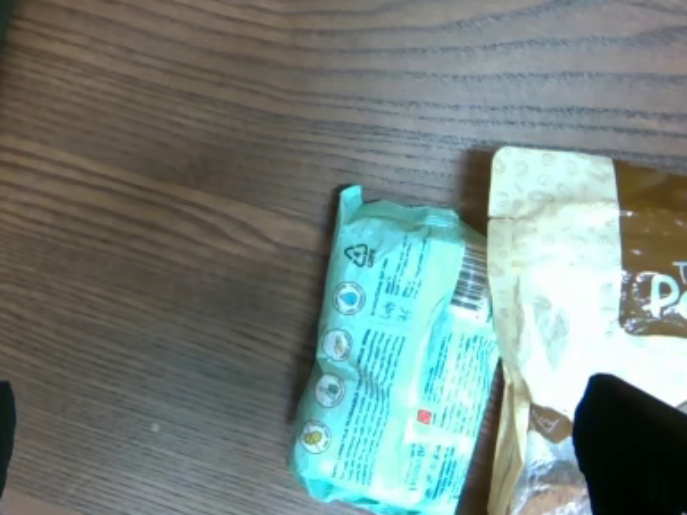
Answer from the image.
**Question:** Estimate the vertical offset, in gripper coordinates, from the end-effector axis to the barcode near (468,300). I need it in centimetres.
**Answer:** 6.4 down

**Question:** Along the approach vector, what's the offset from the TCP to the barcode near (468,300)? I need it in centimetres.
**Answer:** 11.5

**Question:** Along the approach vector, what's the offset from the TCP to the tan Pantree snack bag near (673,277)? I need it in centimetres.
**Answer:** 9.1

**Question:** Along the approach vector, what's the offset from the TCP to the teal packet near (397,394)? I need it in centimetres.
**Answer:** 9.8

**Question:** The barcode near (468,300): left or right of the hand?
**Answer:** right

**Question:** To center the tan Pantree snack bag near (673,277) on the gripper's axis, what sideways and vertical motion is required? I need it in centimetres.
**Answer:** 13.1 right; 3.7 down

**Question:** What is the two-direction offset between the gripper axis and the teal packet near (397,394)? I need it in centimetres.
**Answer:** 4.4 right; 9.7 down

